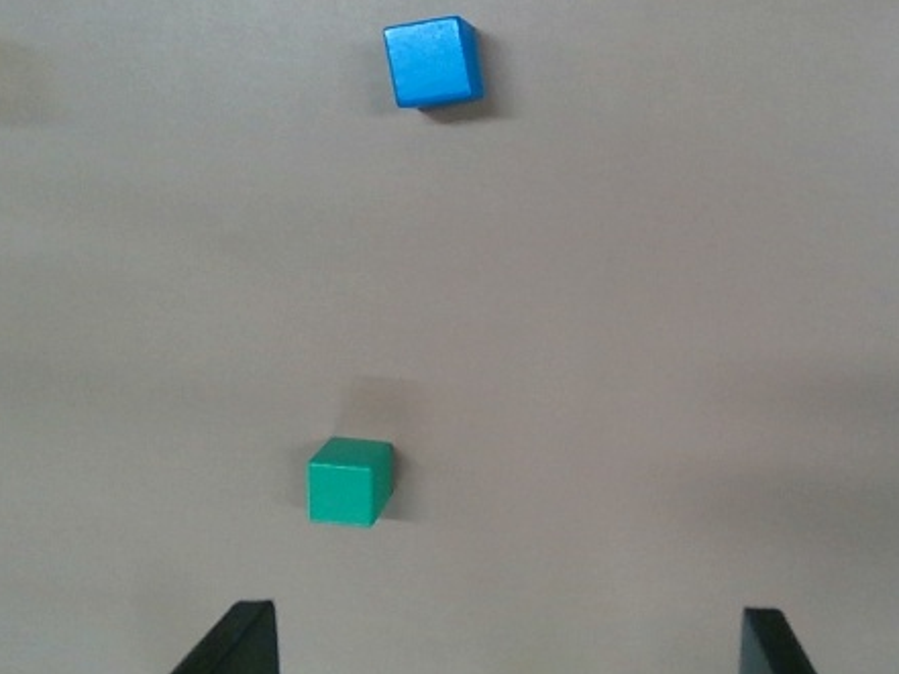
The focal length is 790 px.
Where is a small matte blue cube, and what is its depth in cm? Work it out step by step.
Pixel: (435, 70)
Opposite edges: (390, 69), (477, 56)
Apparent span = √((477 - 390)² + (69 - 56)²) = 88 px
True span ≈ 5.6 cm
Depth = focal length × true span / apparent span = 790 × 5.6 / 88 = 50.3 cm
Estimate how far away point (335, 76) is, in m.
0.549
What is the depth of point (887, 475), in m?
0.598
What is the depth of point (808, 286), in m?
0.565
